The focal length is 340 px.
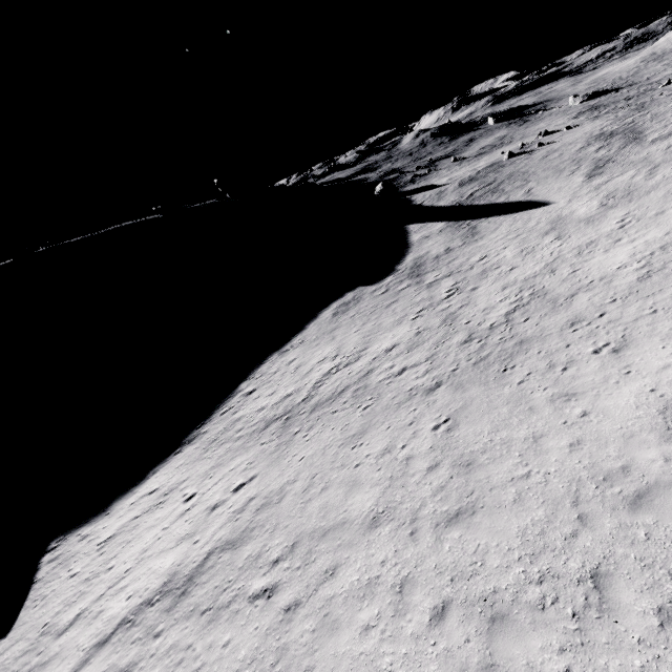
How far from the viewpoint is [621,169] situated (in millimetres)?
29641

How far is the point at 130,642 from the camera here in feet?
36.4

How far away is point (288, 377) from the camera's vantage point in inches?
944

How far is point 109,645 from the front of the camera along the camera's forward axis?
11430 millimetres

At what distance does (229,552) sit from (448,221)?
41.1 metres

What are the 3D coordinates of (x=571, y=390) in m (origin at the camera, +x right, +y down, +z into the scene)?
(8.02, 1.84, 11.44)

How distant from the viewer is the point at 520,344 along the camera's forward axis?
1502 cm

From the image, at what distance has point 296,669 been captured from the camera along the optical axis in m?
7.92

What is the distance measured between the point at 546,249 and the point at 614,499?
2032cm

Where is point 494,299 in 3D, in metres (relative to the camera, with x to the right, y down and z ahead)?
(9.55, -2.19, 20.31)

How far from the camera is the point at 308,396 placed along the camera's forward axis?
20.2 m

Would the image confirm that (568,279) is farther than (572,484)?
Yes

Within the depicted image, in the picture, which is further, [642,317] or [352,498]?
[642,317]

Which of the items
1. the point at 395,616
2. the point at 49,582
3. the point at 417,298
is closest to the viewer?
the point at 395,616

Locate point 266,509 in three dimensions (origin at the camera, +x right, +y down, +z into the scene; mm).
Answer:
(-2786, 6934, 13406)

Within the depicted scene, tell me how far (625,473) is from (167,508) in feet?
62.6

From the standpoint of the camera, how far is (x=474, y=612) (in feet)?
23.7

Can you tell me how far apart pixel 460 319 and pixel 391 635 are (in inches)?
617

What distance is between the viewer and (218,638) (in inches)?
377

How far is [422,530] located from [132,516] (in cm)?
1670

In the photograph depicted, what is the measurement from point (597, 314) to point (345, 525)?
13574mm

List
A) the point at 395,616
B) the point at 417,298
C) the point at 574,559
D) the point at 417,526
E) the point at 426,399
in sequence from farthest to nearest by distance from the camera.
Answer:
the point at 417,298 → the point at 426,399 → the point at 417,526 → the point at 395,616 → the point at 574,559
